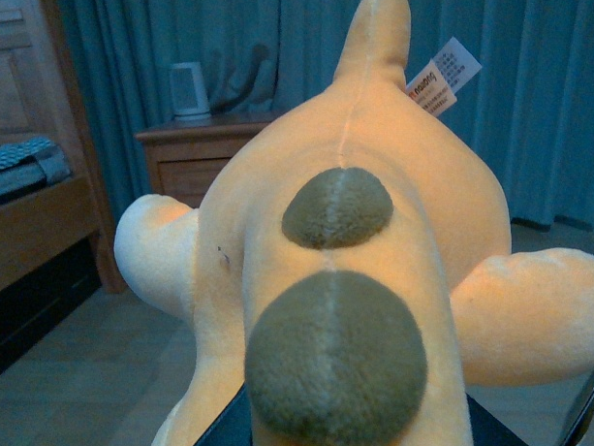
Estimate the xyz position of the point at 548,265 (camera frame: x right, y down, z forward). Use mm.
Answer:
(74, 12, 111)

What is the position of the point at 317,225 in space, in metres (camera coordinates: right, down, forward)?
(0.003, 0.000, 0.066)

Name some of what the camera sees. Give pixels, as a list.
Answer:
- plush toy [351,279]

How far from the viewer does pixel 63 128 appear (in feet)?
3.568

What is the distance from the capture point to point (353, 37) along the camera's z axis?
168mm

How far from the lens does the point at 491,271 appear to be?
0.112 meters

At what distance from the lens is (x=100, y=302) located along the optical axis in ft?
4.108

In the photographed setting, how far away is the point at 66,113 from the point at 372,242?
1.240m

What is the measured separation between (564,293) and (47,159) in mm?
1211

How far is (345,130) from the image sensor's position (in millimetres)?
119

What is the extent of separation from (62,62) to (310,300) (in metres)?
1.250

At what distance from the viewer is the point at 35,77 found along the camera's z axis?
1062mm

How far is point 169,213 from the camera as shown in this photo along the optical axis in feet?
0.511

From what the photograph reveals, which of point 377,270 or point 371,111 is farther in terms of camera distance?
point 371,111

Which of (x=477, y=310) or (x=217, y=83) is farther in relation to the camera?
(x=217, y=83)

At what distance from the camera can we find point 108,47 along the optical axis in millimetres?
1129

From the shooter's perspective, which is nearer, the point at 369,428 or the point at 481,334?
the point at 369,428

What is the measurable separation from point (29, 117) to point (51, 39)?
0.240 metres
